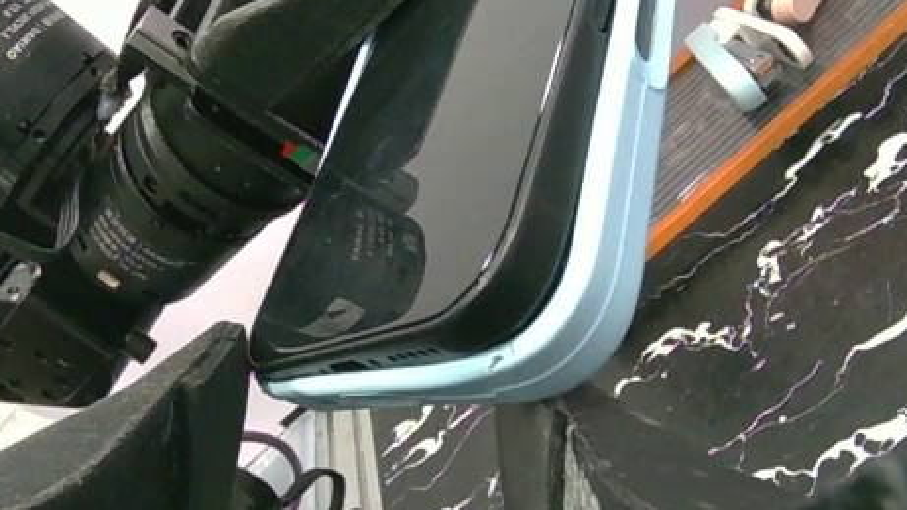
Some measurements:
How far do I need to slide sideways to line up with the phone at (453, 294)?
Something like 1.2 centimeters to the right.

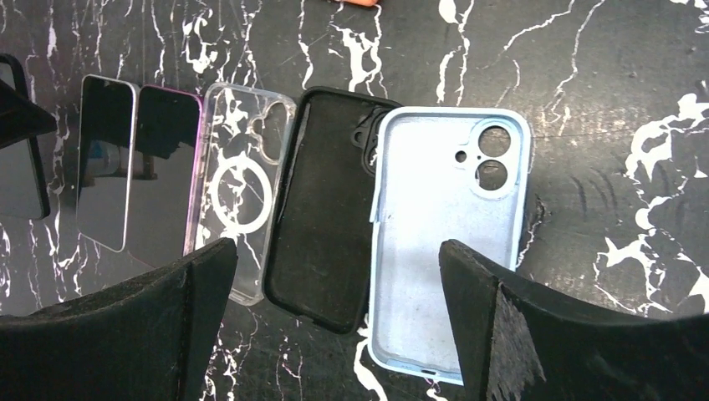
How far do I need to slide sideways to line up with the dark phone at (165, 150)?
Something like 13.9 centimeters to the left.

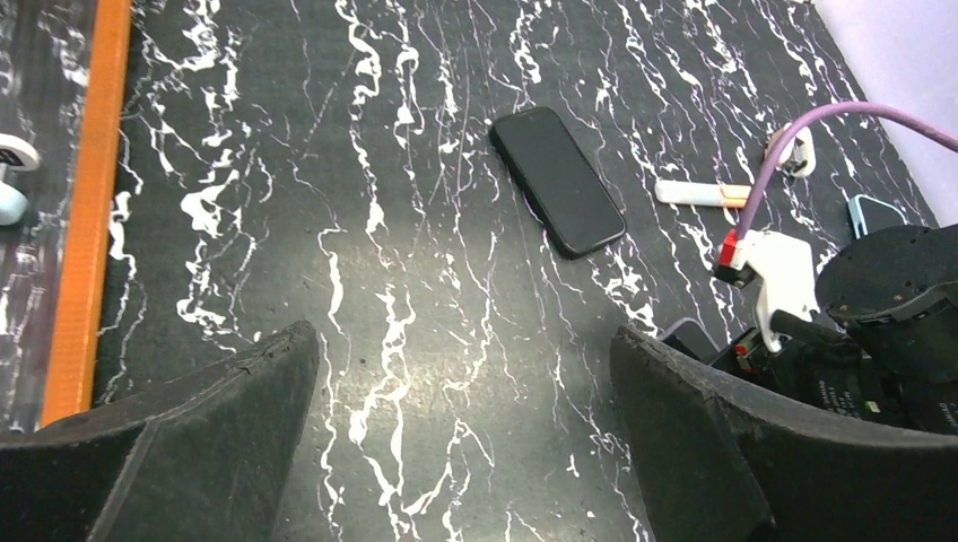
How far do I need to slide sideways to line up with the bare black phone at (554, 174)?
Something like 7.9 centimeters to the right.

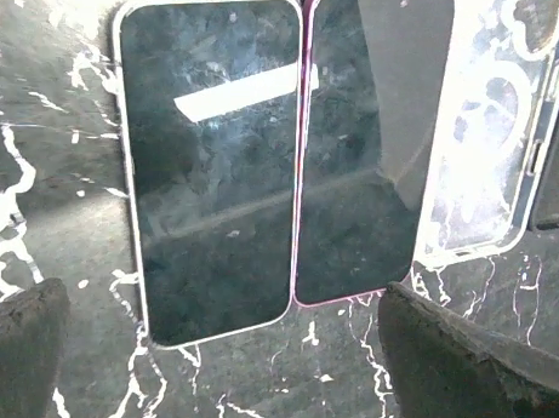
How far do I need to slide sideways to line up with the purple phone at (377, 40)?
Something like 6.2 centimeters to the right.

